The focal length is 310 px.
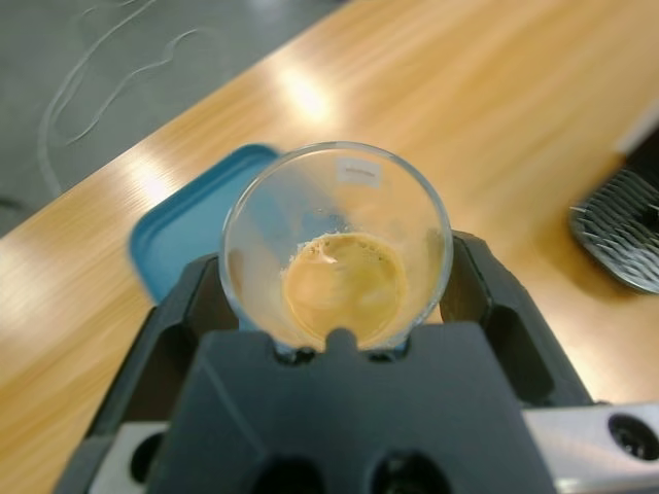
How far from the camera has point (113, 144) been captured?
1.310 m

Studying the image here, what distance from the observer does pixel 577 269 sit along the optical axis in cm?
22.8

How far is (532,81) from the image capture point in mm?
284

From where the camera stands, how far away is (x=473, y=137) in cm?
27.4

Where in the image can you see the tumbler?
(337,185)

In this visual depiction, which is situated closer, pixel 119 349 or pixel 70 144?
pixel 119 349

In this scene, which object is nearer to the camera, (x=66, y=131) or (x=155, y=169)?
(x=155, y=169)

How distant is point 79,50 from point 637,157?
7.616 ft

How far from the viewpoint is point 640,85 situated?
26.7 cm

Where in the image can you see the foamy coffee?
(343, 291)

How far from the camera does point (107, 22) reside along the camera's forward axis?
62.85 inches

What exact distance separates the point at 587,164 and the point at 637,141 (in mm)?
42

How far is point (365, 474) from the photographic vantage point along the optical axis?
40 mm

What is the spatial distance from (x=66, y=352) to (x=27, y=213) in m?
1.509

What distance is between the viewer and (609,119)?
0.261 meters

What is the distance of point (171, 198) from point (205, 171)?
0.131 feet

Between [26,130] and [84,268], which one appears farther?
[26,130]

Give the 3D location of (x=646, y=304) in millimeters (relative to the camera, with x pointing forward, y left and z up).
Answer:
(213, -222, -27)

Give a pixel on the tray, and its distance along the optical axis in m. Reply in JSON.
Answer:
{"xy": [185, 233], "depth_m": 0.281}

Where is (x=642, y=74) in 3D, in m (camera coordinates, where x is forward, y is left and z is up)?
(0.270, -0.285, 0.179)
